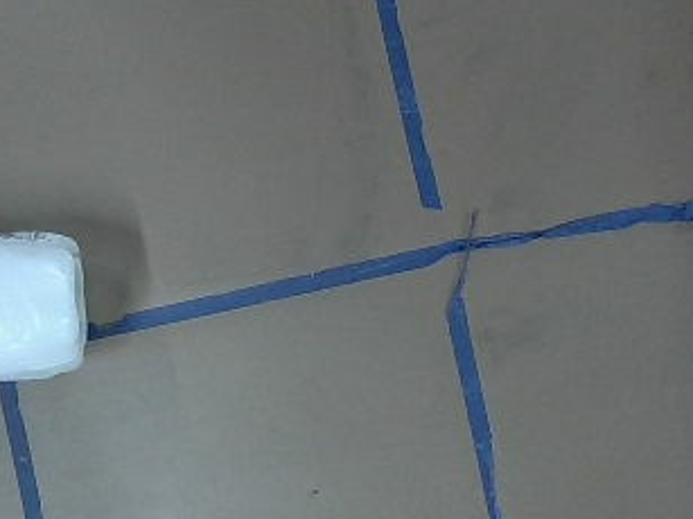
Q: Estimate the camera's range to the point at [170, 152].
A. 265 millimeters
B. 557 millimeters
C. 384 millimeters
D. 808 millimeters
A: B
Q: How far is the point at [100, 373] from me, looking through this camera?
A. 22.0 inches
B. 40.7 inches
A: A
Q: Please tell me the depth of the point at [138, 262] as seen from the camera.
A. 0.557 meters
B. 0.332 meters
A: A
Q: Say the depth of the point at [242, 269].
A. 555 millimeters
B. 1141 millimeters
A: A
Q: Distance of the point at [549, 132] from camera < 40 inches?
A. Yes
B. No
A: A
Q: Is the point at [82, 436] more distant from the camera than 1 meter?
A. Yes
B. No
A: B
